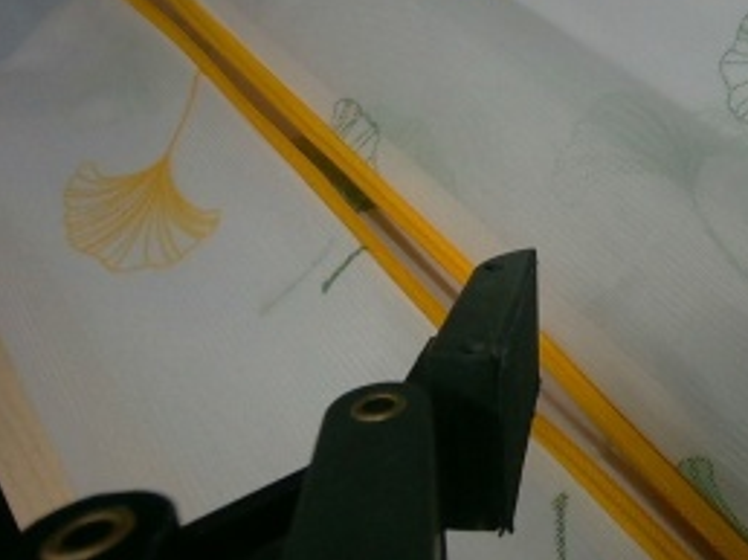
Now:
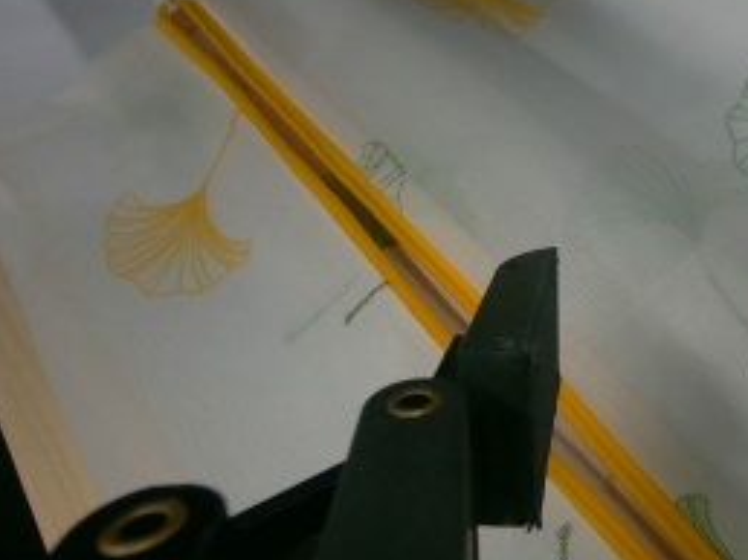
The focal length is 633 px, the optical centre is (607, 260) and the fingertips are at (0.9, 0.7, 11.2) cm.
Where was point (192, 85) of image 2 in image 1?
[150, 47]
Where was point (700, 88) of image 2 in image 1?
[690, 32]
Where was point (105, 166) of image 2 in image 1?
[61, 136]
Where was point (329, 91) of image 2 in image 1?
[295, 48]
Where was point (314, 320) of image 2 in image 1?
[290, 290]
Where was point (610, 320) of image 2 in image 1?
[602, 276]
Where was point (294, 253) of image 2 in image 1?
[266, 221]
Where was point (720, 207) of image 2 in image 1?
[716, 155]
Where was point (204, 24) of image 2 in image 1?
out of view
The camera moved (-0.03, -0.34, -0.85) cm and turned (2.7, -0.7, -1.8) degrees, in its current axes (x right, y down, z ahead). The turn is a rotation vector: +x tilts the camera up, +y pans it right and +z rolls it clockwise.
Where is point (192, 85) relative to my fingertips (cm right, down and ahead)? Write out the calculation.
In image 1: (150, 47)
Lens distortion: small, but the point shifts too little to triangulate reliably
Depth by eye ≈ 20.9 cm
Right of the camera ≈ -13.9 cm
Down from the camera ≈ -5.8 cm
From the fingertips = (right, down, depth) - fingertips = (-13.9, -5.8, 20.9) - (0.9, 0.7, 11.2) = (-14.8, -6.5, 9.7) cm
Between the fingers? no
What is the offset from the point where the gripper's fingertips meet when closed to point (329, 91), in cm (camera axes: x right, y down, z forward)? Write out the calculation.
In image 1: (295, 48)
Lens distortion: small
With the camera's turn undone = (295, 48) rotated by (-2.7, 0.7, 1.8) degrees = (315, 72)
Shift in y = 72 - 91 = -19 px
Pixels from centre = 72 - 260 = -188 px
Depth = (focal length * move down - pixels from centre * move ahead) / shift = (633 * (-0.34) - (-188) * (-0.85)) / (-19) = (-215.22 - 159.8) / (-19) = -375.02 / (-19) = 19.7 cm
Right of the camera = (x - centre x) * depth / focal length = (329 - 607) * 19.7 / 633 = -8.7 cm
Down from the camera = (y - centre y) * depth / focal length = (91 - 260) * 19.7 / 633 = -5.3 cm
From the fingertips = (right, down, depth) - fingertips = (-8.7, -5.3, 19.7) - (0.9, 0.7, 11.2) = (-9.6, -6.0, 8.5) cm
Between the fingers? no
